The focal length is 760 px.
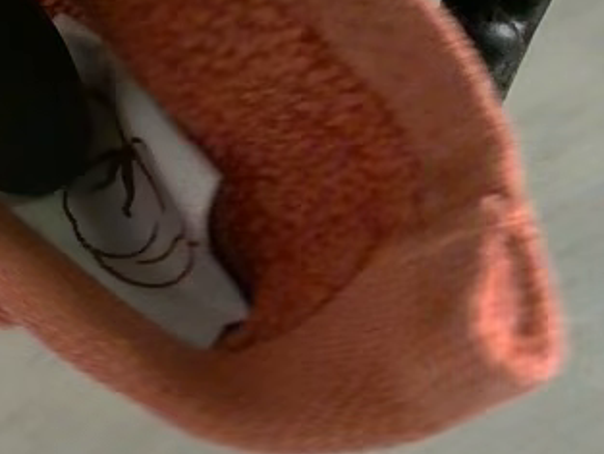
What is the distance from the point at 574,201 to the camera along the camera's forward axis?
76.0cm

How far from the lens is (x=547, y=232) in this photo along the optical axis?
29.61 inches

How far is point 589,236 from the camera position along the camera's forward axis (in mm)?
770

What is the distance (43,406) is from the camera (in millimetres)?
582

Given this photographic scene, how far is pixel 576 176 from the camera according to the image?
75.9 centimetres

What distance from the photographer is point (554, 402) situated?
77.2 centimetres

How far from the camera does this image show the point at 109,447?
1.990 ft

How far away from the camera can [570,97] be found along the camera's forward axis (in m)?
0.748
